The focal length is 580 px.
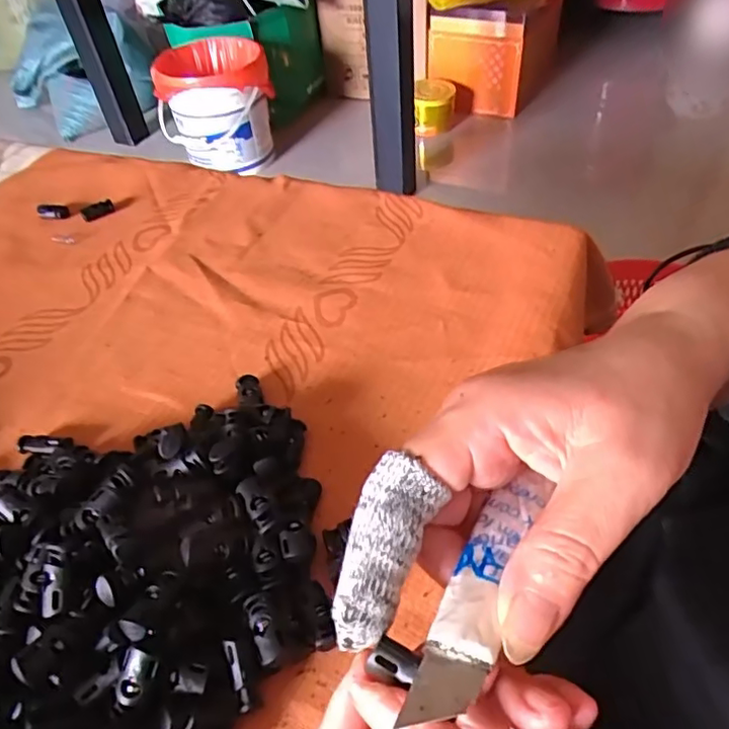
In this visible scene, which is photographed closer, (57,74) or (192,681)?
(192,681)

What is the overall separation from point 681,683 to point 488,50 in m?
1.677

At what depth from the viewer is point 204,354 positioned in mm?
362

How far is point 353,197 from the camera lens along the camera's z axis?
1.547ft

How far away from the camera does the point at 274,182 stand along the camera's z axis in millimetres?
491

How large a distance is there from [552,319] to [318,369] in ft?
0.485

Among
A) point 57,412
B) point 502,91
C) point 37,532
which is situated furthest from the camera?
point 502,91

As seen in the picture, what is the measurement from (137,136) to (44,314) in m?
1.437

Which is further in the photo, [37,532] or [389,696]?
[37,532]

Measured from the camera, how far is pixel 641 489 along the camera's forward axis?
15.5 centimetres

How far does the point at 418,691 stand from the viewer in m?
0.148

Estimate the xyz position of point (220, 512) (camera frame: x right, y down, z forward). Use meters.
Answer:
(-0.063, 0.064, 0.250)

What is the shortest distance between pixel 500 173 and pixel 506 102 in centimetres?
19.1

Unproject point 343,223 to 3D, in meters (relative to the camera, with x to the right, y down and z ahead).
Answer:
(-0.016, -0.110, 0.448)

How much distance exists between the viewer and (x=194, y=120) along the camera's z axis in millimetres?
1365

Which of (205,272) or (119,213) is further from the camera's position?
(119,213)

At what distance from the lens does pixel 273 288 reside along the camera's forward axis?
402 millimetres

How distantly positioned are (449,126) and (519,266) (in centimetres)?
136.5

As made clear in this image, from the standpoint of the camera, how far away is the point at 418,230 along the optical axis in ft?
1.437

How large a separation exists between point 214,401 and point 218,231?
170mm

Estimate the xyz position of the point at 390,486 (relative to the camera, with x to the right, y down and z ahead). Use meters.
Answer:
(0.008, 0.036, 0.170)

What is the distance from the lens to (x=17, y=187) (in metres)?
0.525

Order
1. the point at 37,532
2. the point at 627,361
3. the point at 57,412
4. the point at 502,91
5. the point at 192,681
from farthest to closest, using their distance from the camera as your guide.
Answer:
the point at 502,91
the point at 57,412
the point at 37,532
the point at 192,681
the point at 627,361
